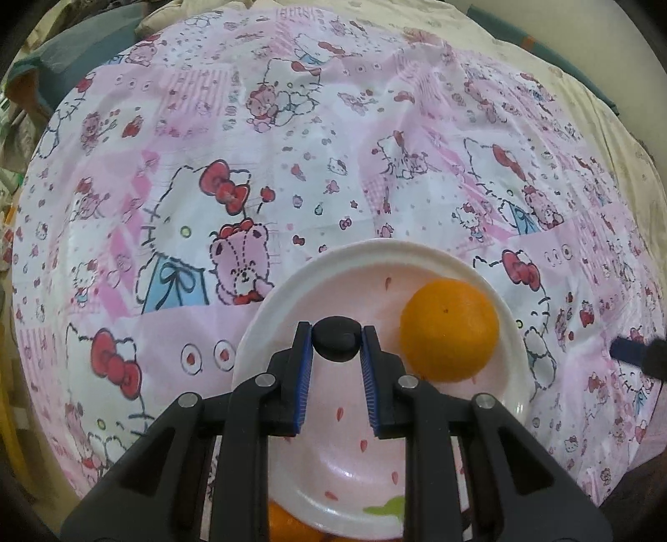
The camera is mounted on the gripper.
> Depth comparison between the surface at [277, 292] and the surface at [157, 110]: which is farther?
I'd go with the surface at [157, 110].
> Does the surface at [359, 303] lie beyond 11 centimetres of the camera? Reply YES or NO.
YES
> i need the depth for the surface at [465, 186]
22.3 centimetres or so.
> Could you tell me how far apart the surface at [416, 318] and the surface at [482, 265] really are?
Roughly 9.7 centimetres in a straight line.
